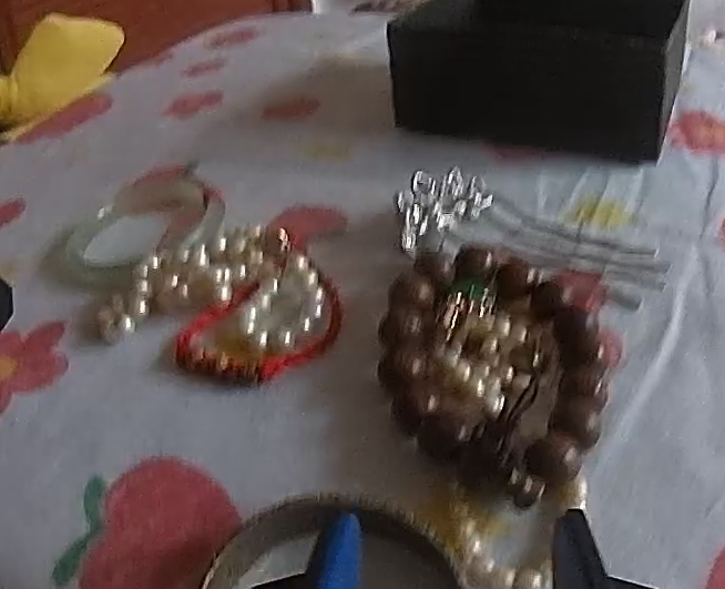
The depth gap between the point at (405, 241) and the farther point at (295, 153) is 98 mm.
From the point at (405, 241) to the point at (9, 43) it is 877 mm.
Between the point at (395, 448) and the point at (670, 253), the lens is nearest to the point at (395, 448).
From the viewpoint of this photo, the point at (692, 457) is 157 mm away.
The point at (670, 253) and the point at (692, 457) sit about 94 mm from each other.
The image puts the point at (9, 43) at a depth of 841 mm.
